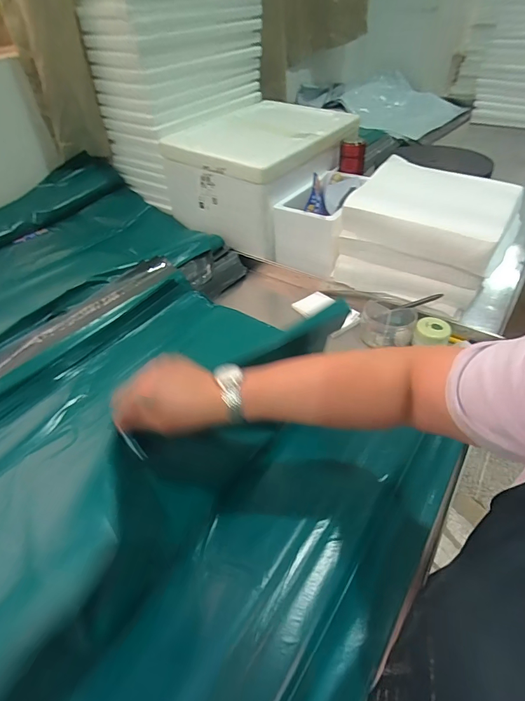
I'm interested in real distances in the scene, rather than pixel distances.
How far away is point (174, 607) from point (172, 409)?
231 millimetres

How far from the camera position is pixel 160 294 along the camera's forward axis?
74.6 centimetres

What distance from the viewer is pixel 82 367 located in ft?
2.093

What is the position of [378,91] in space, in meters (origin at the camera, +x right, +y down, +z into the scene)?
(0.591, -1.320, 1.894)

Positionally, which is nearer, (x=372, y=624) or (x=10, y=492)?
(x=372, y=624)

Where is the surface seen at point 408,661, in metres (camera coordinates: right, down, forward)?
(0.095, 0.202, 0.241)

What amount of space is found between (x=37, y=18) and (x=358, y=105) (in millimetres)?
1485

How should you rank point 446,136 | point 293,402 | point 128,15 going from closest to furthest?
point 293,402 → point 128,15 → point 446,136

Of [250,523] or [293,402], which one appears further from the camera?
[250,523]

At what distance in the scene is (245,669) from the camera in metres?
0.383

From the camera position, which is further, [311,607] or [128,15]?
[128,15]

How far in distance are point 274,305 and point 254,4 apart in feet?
2.476

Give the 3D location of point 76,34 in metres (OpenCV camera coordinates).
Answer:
(-0.432, -0.735, 0.863)

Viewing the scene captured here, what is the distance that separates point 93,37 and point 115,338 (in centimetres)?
73.0

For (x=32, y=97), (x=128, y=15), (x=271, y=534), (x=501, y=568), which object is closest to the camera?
(x=501, y=568)

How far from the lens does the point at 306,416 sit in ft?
1.259

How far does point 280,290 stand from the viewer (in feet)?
2.940

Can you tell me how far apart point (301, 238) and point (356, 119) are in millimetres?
404

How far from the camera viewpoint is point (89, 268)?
0.876m

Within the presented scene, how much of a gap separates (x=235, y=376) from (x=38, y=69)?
99.5cm

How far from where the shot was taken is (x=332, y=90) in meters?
1.967

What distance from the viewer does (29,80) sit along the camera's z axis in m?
0.904

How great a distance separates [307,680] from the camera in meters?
0.374
